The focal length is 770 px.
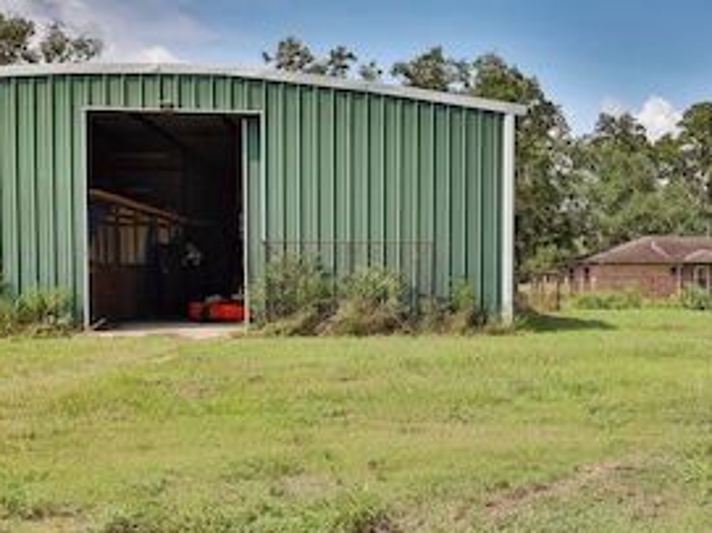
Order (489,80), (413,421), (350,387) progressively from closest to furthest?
(413,421)
(350,387)
(489,80)

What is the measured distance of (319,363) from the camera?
30.0 feet

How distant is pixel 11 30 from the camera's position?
3735cm

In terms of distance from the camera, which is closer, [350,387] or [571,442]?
[571,442]

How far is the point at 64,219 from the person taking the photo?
1351cm

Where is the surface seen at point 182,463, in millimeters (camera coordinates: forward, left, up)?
(4991, 1016, -1219)

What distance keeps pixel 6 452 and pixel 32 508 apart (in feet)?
4.40

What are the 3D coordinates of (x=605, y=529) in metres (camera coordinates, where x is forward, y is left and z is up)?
(3.44, -1.18, -1.25)

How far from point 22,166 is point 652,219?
134 ft

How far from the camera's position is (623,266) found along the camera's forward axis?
3665 centimetres

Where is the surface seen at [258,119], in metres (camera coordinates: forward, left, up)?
(13.51, 1.48, 2.40)

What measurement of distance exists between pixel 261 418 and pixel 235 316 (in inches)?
400

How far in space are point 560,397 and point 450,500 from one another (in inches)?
124

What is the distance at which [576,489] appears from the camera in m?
4.11

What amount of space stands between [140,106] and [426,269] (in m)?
5.30

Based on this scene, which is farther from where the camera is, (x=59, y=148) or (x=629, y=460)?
(x=59, y=148)

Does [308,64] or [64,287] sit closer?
[64,287]

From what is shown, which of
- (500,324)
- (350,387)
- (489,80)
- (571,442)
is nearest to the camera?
(571,442)

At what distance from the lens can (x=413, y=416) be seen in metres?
6.34

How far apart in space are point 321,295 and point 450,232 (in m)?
2.43

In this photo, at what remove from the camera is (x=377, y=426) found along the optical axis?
19.7 ft

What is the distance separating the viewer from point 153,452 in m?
5.33

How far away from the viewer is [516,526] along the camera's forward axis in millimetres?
3568
